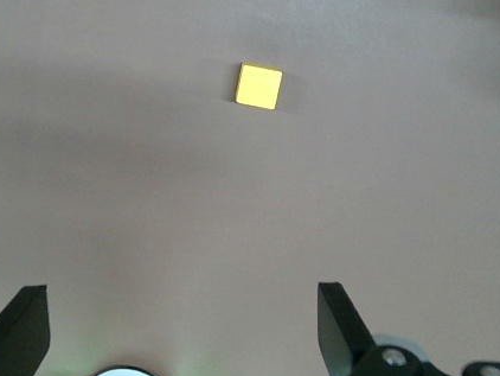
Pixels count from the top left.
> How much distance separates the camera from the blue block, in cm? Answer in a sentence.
This photo doesn't show any blue block.
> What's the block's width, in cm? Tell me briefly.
Maybe 5.4 cm.
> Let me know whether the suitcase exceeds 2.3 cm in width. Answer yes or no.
I can't see the suitcase here.
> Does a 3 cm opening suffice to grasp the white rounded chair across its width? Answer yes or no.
I don't see the white rounded chair anywhere in the frame.
